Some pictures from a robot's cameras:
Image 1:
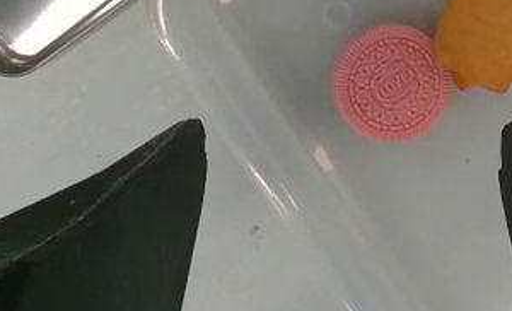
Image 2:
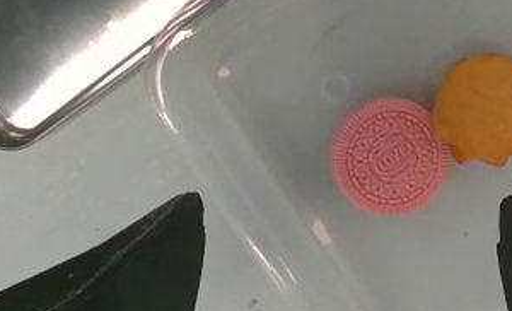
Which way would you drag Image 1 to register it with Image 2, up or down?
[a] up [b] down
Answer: b
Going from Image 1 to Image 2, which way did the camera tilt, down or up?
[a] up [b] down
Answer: a
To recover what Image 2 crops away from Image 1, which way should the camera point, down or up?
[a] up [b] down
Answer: b
